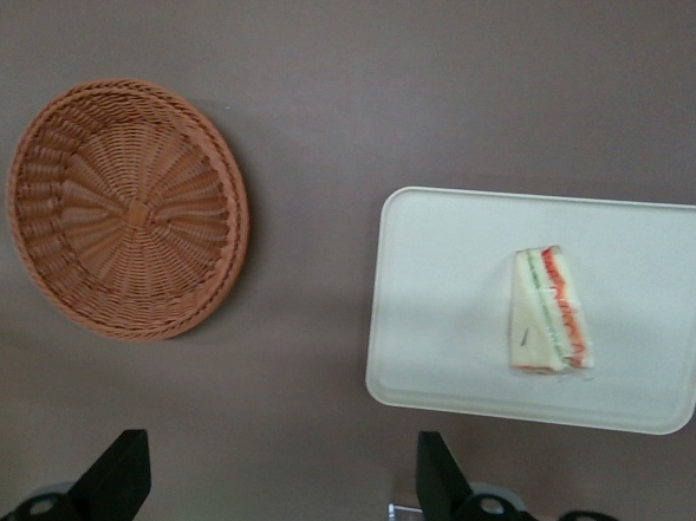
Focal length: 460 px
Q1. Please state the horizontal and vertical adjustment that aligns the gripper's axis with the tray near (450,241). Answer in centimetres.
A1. right by 16.4 and up by 4.6

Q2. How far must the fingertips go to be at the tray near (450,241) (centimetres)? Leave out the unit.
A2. 41.4

